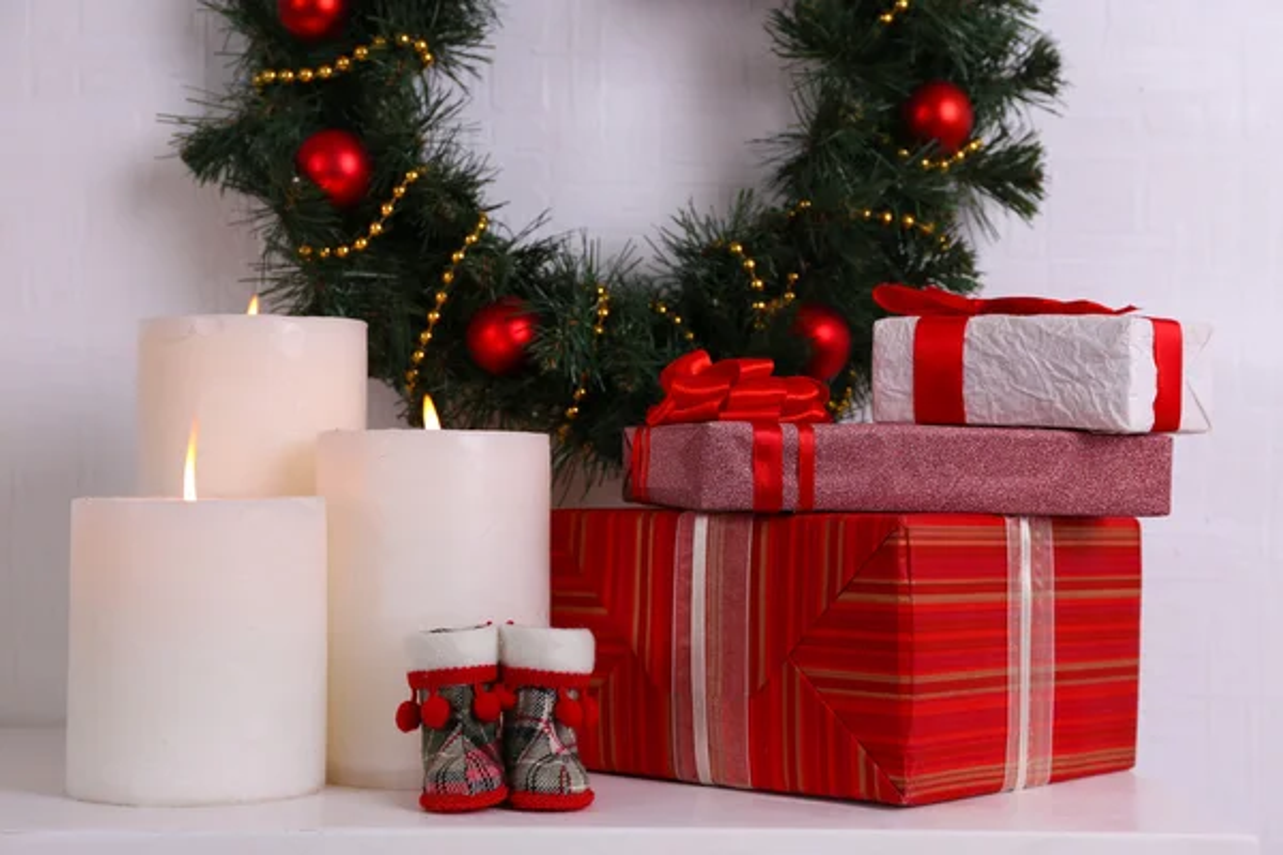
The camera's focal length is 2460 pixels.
<question>How far away does the white gift box @ (1048, 370) sit from the point where this was shot? [mm] No need to be exact. Use a full sentence.</question>
<answer>The z-distance from the camera to the white gift box @ (1048, 370) is 1010 mm.</answer>
<question>What's the camera's distance to the large red striped gift box @ (856, 650)? [mm] No need to be exact. Use a full sentence.</question>
<answer>The large red striped gift box @ (856, 650) lies at roughly 971 mm from the camera.</answer>
<question>I'm trying to figure out how much farther back the spot at pixel (86, 257) is than the pink glitter gift box @ (899, 469). Any idea? [mm] No need to be exact. Use a full sentence.</question>
<answer>The camera's distance to the spot at pixel (86, 257) is greater than its distance to the pink glitter gift box @ (899, 469) by 249 mm.</answer>
